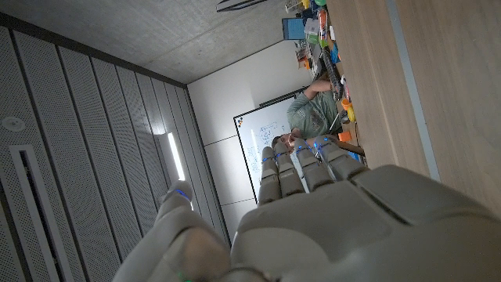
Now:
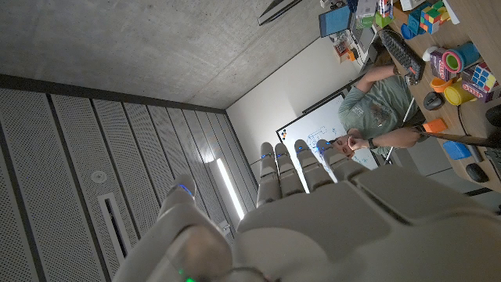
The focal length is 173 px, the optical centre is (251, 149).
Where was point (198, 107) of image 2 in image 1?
[155, 75]
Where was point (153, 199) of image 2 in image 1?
[85, 161]
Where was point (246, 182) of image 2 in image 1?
[197, 162]
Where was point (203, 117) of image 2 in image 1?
[159, 86]
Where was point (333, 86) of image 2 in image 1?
[289, 88]
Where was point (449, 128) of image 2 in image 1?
[352, 139]
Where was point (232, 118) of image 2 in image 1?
[193, 95]
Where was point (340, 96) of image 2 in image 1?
[293, 98]
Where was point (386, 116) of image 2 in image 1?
[320, 122]
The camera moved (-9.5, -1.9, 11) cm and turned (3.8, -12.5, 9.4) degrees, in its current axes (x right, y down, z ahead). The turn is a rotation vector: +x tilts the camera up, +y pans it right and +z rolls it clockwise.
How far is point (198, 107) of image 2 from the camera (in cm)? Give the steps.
Same point in image 1: (155, 75)
Lens distortion: small, but non-square pixels can throw off triangulation
Depth ≈ 220.8 cm
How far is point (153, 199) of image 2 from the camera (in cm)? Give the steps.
Same point in image 1: (85, 161)
Lens distortion: small
With the camera's turn undone = (85, 161) rotated by (-3.8, 12.5, -9.4) degrees = (149, 190)
Parallax in y = 190 - 199 = -9 px, too small to triangulate
Depth ≈ 127.1 cm
